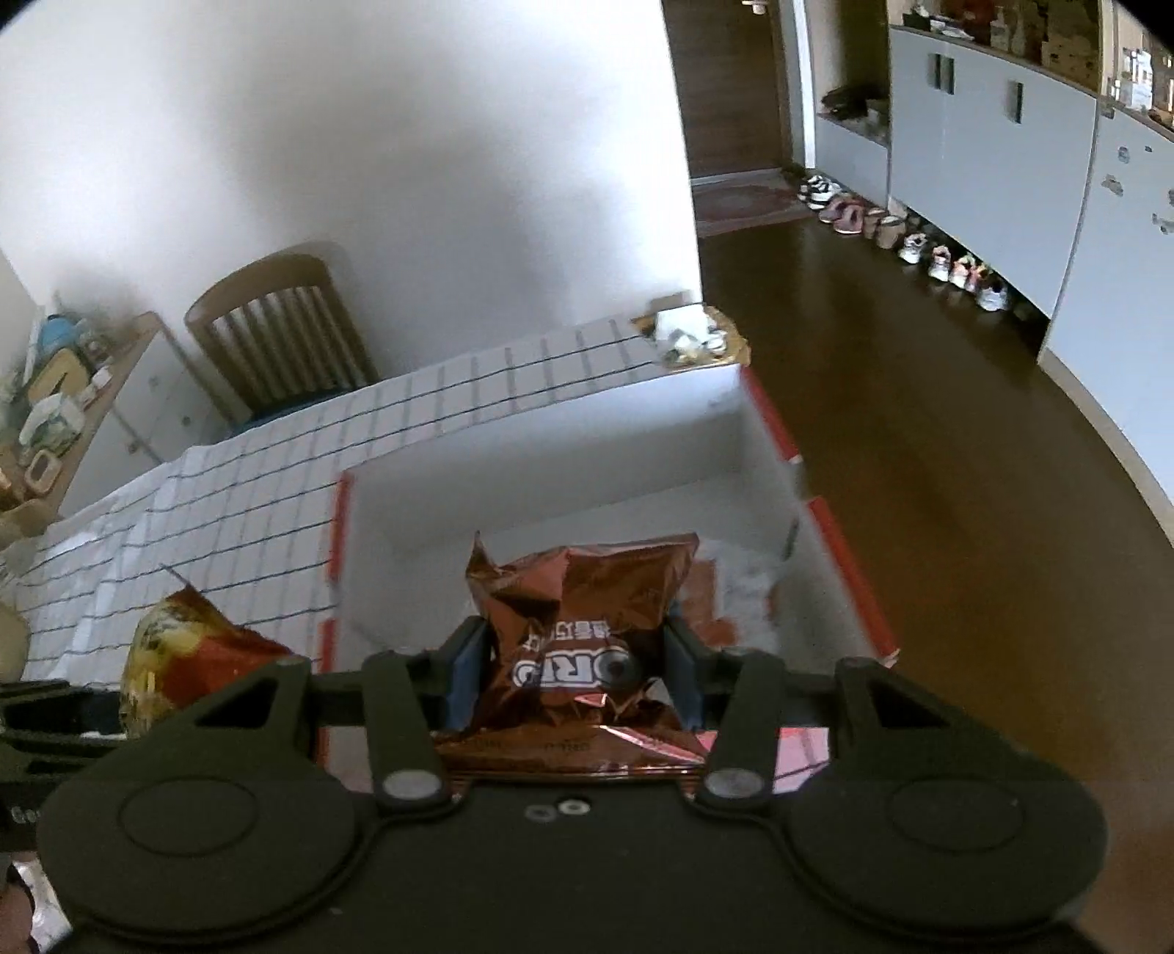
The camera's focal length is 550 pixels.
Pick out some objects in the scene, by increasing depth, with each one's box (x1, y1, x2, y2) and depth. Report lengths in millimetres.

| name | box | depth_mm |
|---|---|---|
| white cardboard box | [322, 366, 897, 790] | 388 |
| brown wooden chair | [185, 252, 378, 420] | 1103 |
| shoe | [977, 273, 1010, 312] | 1466 |
| shoe | [949, 253, 977, 289] | 1585 |
| shoe | [928, 245, 952, 282] | 1637 |
| shoe | [898, 233, 928, 264] | 1739 |
| shoe | [875, 215, 907, 250] | 1803 |
| shoe | [833, 203, 865, 236] | 1965 |
| wooden door | [663, 0, 791, 178] | 2046 |
| shoe | [807, 180, 845, 209] | 2091 |
| door mat | [693, 171, 812, 238] | 2281 |

